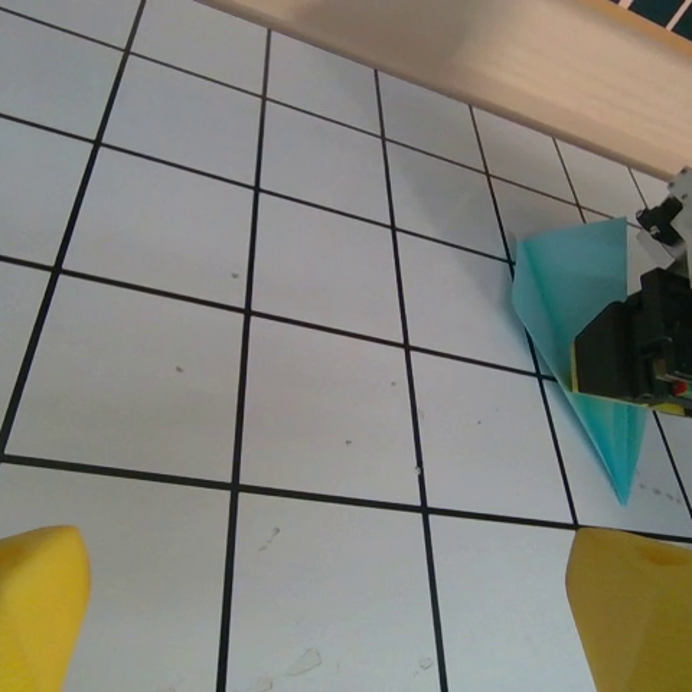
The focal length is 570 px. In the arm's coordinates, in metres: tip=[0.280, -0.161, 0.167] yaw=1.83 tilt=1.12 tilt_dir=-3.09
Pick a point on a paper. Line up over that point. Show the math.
Paper: at (570, 274)
Going straight down, the gripper lands at: (159, 661)
Offset right in the picture ≈ 0.250 m
Offset up in the picture ≈ 0.260 m
Picture right, in the arm's axes = (cos(yaw), sin(yaw)) = (cos(1.83), sin(1.83)) = (-0.256, 0.967)
Picture up, in the arm's axes = (-sin(yaw), cos(yaw)) = (-0.967, -0.256)
Move = offset right · picture right + offset up · picture up = 0.250 · (-0.256, 0.967) + 0.260 · (-0.967, -0.256) = (-0.315, 0.175) m
Goal = tip + move = (0.280, -0.161) + (-0.315, 0.175) = (-0.035, 0.014) m
Length of the move = √((-0.315)² + 0.175²) = 0.360 m
Lined up already (within 0.02 m)? 0.360 ≥ 0.02, so no
